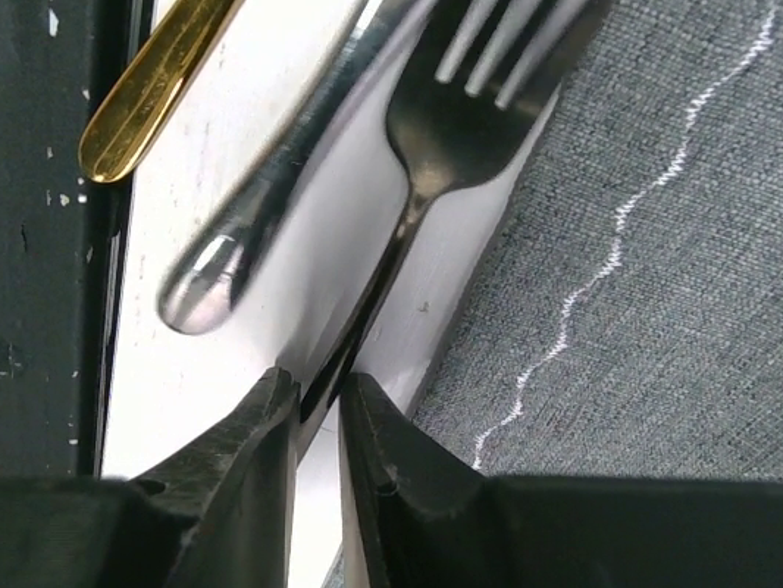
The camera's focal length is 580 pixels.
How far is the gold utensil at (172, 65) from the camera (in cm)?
10.8
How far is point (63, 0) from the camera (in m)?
0.106
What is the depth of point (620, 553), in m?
0.031
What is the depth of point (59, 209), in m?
0.132
